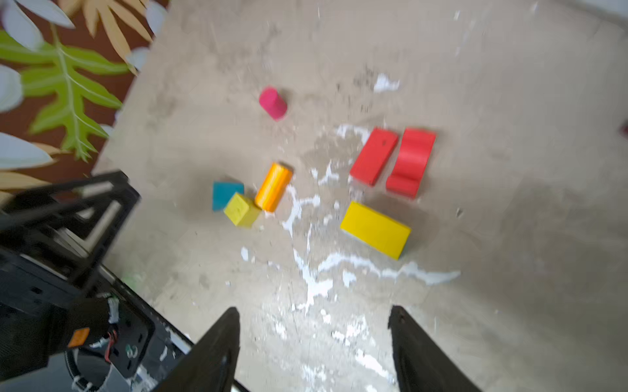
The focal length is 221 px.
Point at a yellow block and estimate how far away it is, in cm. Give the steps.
Location: (375, 229)
Opposite edges: (345, 215), (405, 244)
Apparent size = √((405 − 345)² + (244 − 215)²) = 67 px
Physical size ≈ 5.7 cm
Depth = focal length × physical size ÷ apparent size = 221 × 5.7 ÷ 67 = 18.8 cm
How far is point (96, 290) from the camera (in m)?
0.372
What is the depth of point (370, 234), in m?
0.200
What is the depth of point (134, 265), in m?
0.369
